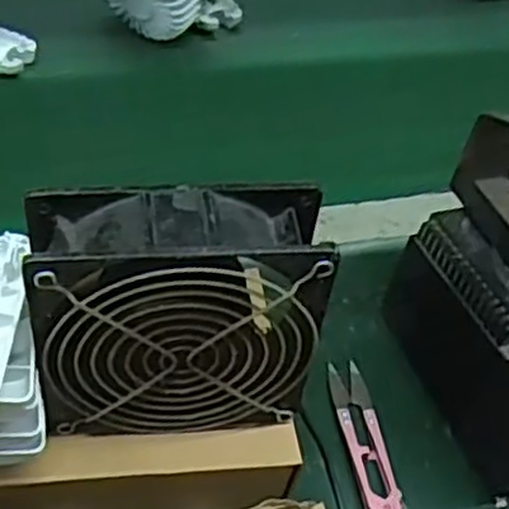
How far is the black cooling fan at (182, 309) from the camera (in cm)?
35.4
